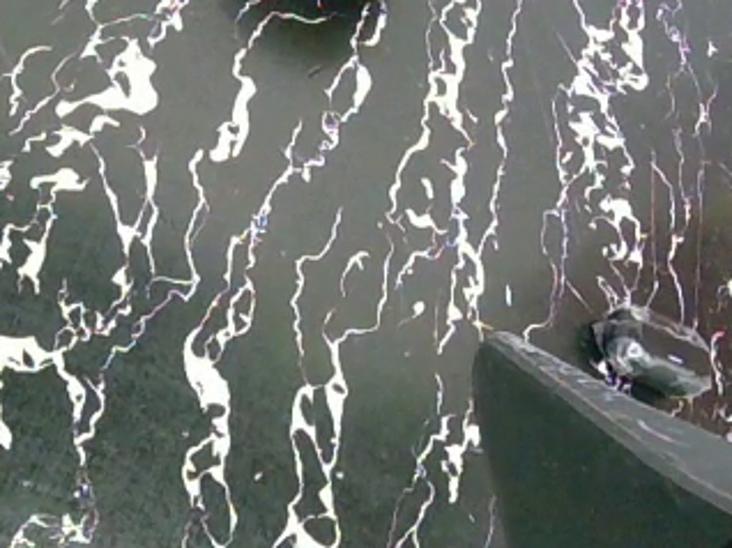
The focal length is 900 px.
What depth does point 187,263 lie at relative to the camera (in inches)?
15.10

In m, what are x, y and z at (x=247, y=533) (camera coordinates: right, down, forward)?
(-0.048, 0.103, 0.360)

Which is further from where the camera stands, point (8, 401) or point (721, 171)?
point (721, 171)

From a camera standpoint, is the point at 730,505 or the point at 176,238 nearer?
the point at 730,505

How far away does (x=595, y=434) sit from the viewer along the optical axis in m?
0.108

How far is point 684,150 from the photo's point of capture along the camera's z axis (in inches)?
24.17

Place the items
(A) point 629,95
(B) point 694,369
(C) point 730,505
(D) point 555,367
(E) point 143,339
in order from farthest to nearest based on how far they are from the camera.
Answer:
1. (A) point 629,95
2. (B) point 694,369
3. (E) point 143,339
4. (D) point 555,367
5. (C) point 730,505

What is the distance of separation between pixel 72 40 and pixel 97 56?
13 millimetres

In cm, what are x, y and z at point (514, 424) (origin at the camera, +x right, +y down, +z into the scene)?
(2.1, 2.2, 13.6)

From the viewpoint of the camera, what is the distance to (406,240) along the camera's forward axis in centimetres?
45.7

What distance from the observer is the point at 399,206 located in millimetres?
462

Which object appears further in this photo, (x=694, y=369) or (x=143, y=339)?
(x=694, y=369)

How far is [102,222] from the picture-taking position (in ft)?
1.203

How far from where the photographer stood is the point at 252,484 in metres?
0.367

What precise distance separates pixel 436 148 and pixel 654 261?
15.8 centimetres

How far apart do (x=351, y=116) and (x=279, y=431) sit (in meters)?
0.172

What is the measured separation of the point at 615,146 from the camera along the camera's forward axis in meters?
0.577

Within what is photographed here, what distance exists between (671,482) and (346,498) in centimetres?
31.0

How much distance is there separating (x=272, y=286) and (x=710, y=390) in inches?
11.00

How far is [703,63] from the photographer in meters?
0.663

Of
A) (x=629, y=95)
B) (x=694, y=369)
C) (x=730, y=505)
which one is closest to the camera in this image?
(x=730, y=505)

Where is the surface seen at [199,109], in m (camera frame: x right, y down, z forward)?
(-0.079, -0.077, 0.413)

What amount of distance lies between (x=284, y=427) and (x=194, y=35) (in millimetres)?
192
